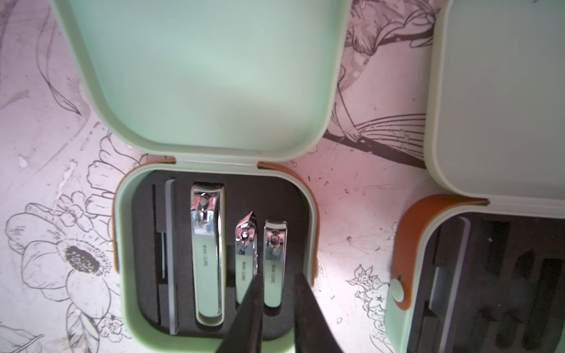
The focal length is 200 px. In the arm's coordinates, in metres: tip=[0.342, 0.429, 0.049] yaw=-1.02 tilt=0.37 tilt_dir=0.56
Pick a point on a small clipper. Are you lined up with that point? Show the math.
Small clipper: pixel (246, 229)
Where the gripper would land: (279, 264)
Error right in the image ≈ -0.019 m
Error up in the image ≈ 0.019 m
Image right, in the arm's axes = (cos(yaw), sin(yaw)) = (cos(-1.02), sin(-1.02)) = (0.523, -0.852)
Image up, in the arm's axes = (-sin(yaw), cos(yaw)) = (0.852, 0.523)
Move = error right × image right + error up × image up = -0.019 × (0.523, -0.852) + 0.019 × (0.852, 0.523) = (0.006, 0.026) m
Goal = tip + move = (0.342, 0.429) + (0.006, 0.026) = (0.348, 0.455) m
Length of the move = √(0.006² + 0.026²) = 0.027 m
Lined up (within 0.02 m)? 0.027 ≥ 0.02, so no
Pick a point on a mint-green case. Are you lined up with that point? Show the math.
Mint-green case: pixel (495, 141)
Where the gripper would land: (279, 264)
Error right in the image ≈ 0.126 m
Error up in the image ≈ 0.066 m
Image right, in the arm's axes = (cos(yaw), sin(yaw)) = (cos(-1.02), sin(-1.02)) = (0.523, -0.852)
Image up, in the arm's axes = (-sin(yaw), cos(yaw)) = (0.852, 0.523)
Move = error right × image right + error up × image up = 0.126 × (0.523, -0.852) + 0.066 × (0.852, 0.523) = (0.122, -0.073) m
Goal = tip + move = (0.342, 0.429) + (0.122, -0.073) = (0.464, 0.356) m
Length of the move = √(0.122² + (-0.073)²) = 0.142 m
Lined up (within 0.02 m)? 0.142 ≥ 0.02, so no
